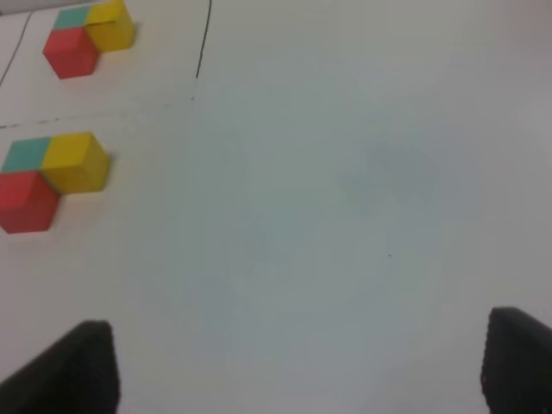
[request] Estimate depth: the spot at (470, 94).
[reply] approx. 44.9 cm
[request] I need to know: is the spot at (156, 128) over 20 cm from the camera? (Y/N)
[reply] Y
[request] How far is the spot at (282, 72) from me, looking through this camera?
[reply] approx. 50.6 cm
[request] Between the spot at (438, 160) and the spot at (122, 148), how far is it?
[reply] approx. 27.4 cm
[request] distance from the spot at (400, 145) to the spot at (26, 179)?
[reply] approx. 30.0 cm
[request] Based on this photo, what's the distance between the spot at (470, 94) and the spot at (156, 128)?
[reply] approx. 27.8 cm
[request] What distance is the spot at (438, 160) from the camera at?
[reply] approx. 41.3 cm
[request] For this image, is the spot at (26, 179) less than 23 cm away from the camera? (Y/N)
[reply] N
